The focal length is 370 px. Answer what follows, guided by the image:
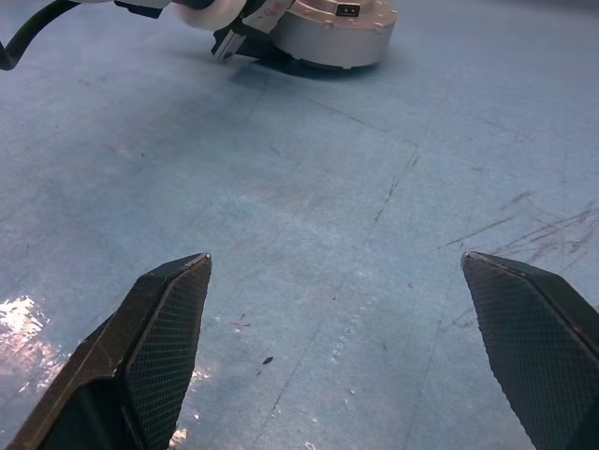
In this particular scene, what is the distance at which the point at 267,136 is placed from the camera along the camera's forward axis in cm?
21.1

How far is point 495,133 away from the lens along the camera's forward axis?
21.8 cm

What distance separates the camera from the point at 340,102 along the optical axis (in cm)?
24.0

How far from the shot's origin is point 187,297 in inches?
3.37

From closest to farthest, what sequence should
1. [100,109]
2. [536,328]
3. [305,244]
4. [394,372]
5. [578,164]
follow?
[536,328]
[394,372]
[305,244]
[578,164]
[100,109]

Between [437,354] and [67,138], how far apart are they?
0.702 ft

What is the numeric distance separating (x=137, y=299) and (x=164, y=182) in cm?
11.8

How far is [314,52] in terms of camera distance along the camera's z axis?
25.3 centimetres

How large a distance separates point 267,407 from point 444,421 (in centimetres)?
5.2

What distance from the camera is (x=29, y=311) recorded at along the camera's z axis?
0.130m

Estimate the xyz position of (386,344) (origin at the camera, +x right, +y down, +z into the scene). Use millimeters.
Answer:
(31, 40, 124)

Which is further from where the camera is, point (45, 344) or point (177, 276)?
point (45, 344)

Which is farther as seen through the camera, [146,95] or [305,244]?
[146,95]

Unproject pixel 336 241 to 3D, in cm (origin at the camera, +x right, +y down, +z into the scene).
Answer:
(1.8, 0.7, 15.7)

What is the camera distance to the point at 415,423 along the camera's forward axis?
10.7 cm

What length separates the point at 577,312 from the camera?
6.7 centimetres

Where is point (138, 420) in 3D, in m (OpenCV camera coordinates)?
(-0.026, 0.033, 0.062)

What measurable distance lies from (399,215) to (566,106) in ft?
0.555

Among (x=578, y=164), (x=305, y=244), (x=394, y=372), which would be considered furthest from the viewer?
(x=578, y=164)

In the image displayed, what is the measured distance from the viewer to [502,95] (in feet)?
0.824

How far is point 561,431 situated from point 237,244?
117 millimetres

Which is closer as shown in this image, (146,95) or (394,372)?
(394,372)

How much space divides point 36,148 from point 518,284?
0.229m
